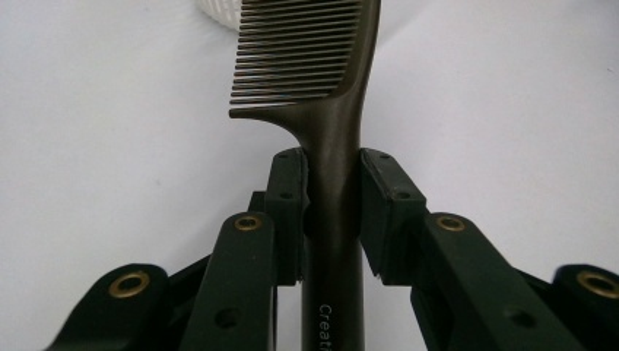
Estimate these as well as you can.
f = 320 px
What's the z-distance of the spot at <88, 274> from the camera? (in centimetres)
Maybe 14.1 cm.
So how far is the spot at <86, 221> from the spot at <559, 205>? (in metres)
Around 0.248 m, point to point.
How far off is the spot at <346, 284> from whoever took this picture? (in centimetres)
Depth: 8.8 cm.
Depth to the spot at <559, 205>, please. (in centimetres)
About 17.6 cm.
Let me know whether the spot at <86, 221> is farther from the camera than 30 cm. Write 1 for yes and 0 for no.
0
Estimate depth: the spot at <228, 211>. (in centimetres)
Close to 16.0 cm.
